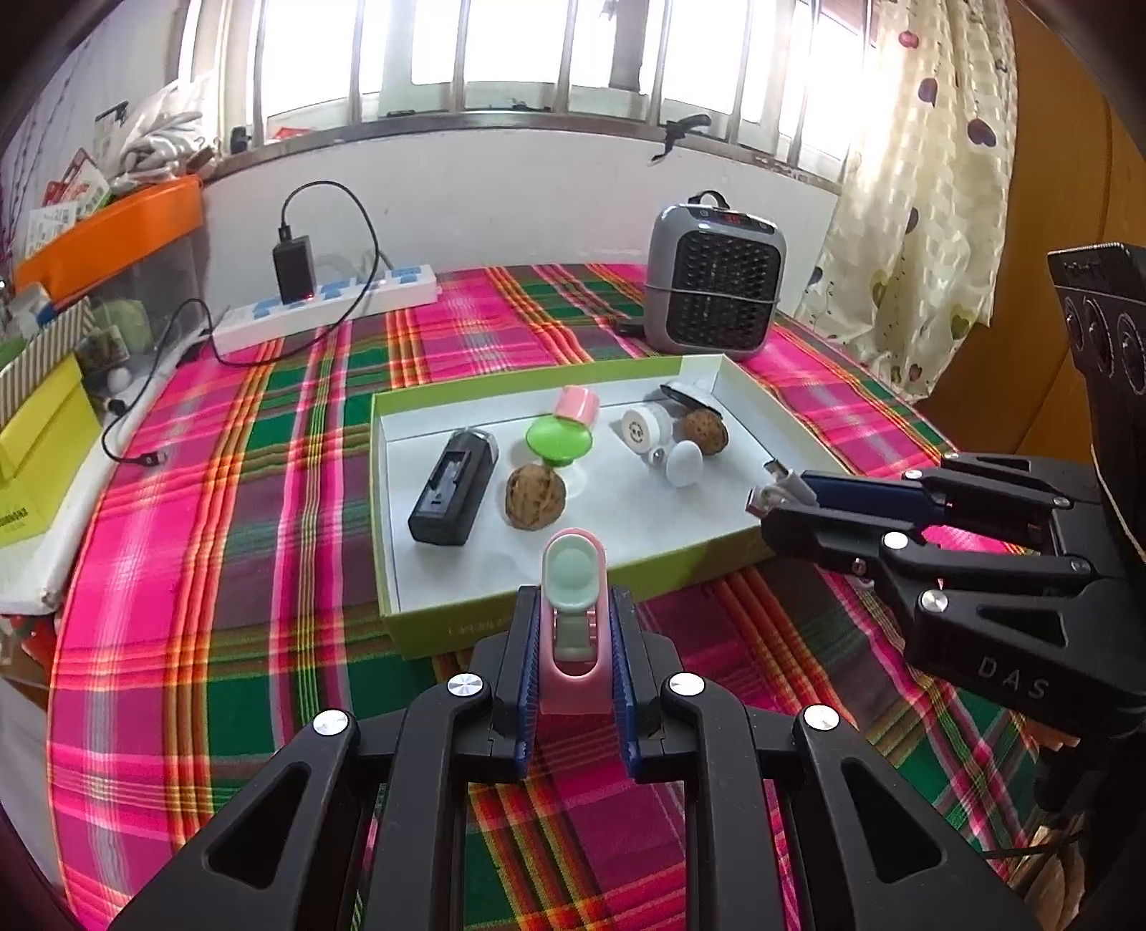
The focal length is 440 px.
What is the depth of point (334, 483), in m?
0.225
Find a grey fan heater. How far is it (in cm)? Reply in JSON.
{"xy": [714, 260], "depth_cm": 29.7}
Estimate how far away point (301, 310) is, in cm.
35.6
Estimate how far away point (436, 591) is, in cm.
18.1
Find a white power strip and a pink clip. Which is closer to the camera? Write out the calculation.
White power strip: at (252, 324), depth ≈ 33.8 cm
Pink clip: at (571, 687), depth ≈ 9.5 cm
Depths: 9.5 < 33.8
Answer: pink clip
